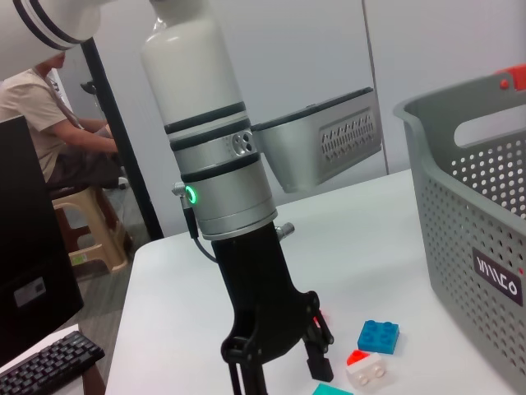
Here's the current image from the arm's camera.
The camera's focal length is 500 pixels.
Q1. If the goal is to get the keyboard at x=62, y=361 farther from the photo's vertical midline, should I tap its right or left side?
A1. right

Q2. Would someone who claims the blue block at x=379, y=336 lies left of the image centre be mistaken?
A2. yes

